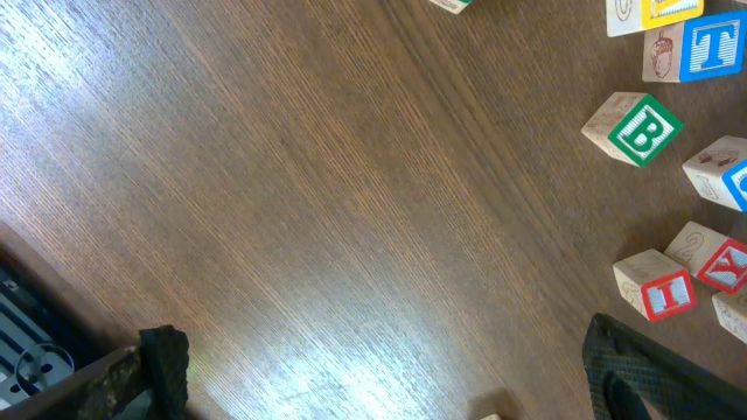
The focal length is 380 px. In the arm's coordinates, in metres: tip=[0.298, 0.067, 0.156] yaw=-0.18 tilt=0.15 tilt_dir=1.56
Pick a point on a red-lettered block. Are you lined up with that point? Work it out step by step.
Red-lettered block: pixel (721, 273)
Spot straight below the gripper: (379, 185)
Gap right in the picture ≈ 0.216 m
Gap up in the picture ≈ -0.046 m
Picture right, in the arm's axes = (cos(yaw), sin(yaw)) = (cos(-0.18), sin(-0.18)) = (0.984, -0.179)
Picture up, in the arm's axes = (-sin(yaw), cos(yaw)) = (0.179, 0.984)
Move = gap right × picture right + gap up × picture up = 0.216 × (0.984, -0.179) + (-0.046) × (0.179, 0.984) = (0.204, -0.084) m
Goal = tip + move = (0.298, 0.067) + (0.204, -0.084) = (0.502, -0.017) m
Length of the move = √(0.204² + (-0.084)²) = 0.221 m
Lined up (within 0.02 m)? 0.221 ≥ 0.02, so no
